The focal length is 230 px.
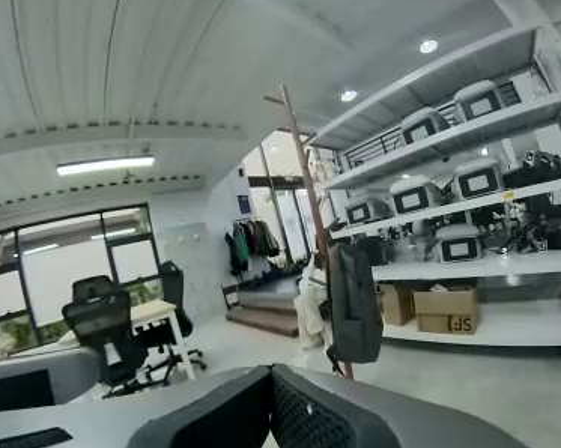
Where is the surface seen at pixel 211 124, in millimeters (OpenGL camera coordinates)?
(-926, 1384, -2957)

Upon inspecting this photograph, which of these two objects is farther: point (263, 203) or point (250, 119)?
point (263, 203)

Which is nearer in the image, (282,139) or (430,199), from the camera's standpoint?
(430,199)

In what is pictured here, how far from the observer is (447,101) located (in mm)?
1493

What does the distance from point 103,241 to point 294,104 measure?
155.63 inches

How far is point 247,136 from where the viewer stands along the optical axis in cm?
336.7

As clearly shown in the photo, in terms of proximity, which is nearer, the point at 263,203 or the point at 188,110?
the point at 188,110

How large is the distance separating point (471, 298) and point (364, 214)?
981mm

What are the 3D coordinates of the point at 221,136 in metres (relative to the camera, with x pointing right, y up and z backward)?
(-0.808, 1.248, -3.083)

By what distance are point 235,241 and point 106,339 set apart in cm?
344.3

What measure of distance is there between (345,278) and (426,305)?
3.253ft

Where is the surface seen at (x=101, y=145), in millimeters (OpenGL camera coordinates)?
(-2285, 1095, -2447)

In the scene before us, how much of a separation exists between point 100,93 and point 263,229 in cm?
381.4

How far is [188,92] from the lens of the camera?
2.208 meters

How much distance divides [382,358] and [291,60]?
9.435ft

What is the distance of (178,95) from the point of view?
7.203 feet

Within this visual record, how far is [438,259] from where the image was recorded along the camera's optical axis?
1.349 m

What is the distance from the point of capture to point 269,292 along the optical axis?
153.68 inches

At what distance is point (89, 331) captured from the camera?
1.196 metres

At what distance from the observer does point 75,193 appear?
3199mm

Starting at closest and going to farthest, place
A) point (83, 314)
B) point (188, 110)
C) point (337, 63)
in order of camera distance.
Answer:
point (83, 314), point (337, 63), point (188, 110)

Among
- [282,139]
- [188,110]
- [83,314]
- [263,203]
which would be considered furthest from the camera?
[282,139]

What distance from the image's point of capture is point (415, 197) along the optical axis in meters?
1.375
